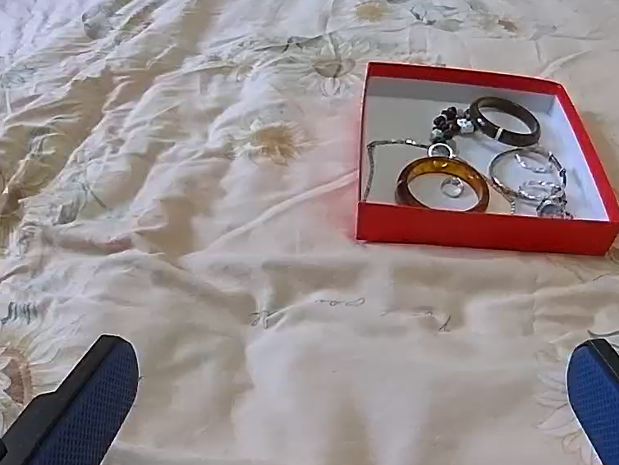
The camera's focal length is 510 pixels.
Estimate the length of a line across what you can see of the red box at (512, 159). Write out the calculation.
Physical size ≈ 21.9 cm
Opposite edges: (358, 150), (602, 165)
Size in the image = √((602 - 358)² + (165 - 150)²) = 244 px
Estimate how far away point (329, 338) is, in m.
0.30
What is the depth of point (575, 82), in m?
0.55
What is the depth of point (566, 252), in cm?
36.1
